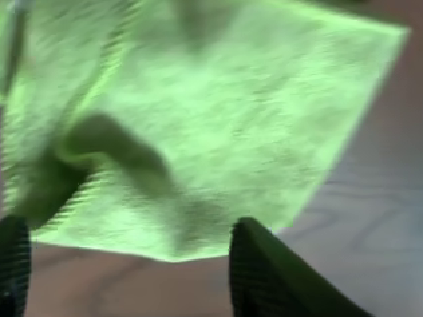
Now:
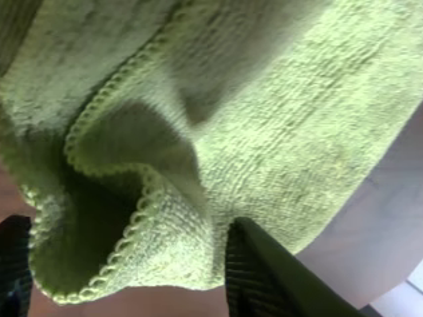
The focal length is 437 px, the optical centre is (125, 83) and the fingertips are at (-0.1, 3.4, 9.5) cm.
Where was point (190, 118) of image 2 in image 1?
[145, 124]
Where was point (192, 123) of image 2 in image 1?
[148, 128]
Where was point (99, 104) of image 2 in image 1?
[72, 112]
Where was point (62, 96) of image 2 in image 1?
[50, 109]
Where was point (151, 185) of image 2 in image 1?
[102, 167]
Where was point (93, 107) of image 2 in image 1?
[68, 115]
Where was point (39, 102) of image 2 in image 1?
[35, 113]
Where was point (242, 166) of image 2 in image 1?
[204, 166]
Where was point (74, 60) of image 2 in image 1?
[49, 84]
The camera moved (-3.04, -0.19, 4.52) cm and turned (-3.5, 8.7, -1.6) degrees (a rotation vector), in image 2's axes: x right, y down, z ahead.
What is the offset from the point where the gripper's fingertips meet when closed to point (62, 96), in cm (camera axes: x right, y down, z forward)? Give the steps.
In image 1: (50, 109)
Lens distortion: small
With the camera's turn undone = (50, 109) rotated by (3.5, -8.7, 1.6) degrees = (-21, 80)
Shift in x = -21 − 62 = -83 px
Pixels from centre = -21 − 125 = -146 px
Depth = (focal length × move right − pixels from centre × move ahead) ÷ shift = (437 × (-3.04) − (-146) × 4.52) ÷ (-83) = (-1328.48 − (-659.92)) ÷ (-83) = -668.56 ÷ (-83) = 8.1 cm
Right of the camera = (x − centre x) × depth ÷ focal length = (62 − 125) × 8.1 ÷ 437 = -1.2 cm
Down from the camera = (y − centre y) × depth ÷ focal length = (96 − 83) × 8.1 ÷ 437 = 0.2 cm
From the fingertips = (right, down, depth) − fingertips = (-1.2, 0.2, 8.1) − (-0.1, 3.4, 9.5) = (-1.1, -3.2, -1.4) cm
Between the fingers? no
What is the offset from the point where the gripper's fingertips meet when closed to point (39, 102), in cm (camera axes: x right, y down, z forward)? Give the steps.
In image 1: (35, 113)
Lens distortion: small
With the camera's turn undone = (35, 113) rotated by (3.5, -8.7, 1.6) degrees = (-37, 83)
Shift in x = -37 − 39 = -76 px
Pixels from centre = -37 − 125 = -162 px
Depth = (focal length × move right − pixels from centre × move ahead) ÷ shift = (437 × (-3.04) − (-162) × 4.52) ÷ (-76) = (-1328.48 − (-732.24)) ÷ (-76) = -596.24 ÷ (-76) = 7.8 cm
Right of the camera = (x − centre x) × depth ÷ focal length = (39 − 125) × 7.8 ÷ 437 = -1.5 cm
Down from the camera = (y − centre y) × depth ÷ focal length = (102 − 83) × 7.8 ÷ 437 = 0.3 cm
From the fingertips = (right, down, depth) − fingertips = (-1.5, 0.3, 7.8) − (-0.1, 3.4, 9.5) = (-1.4, -3.1, -1.7) cm
Between the fingers? no
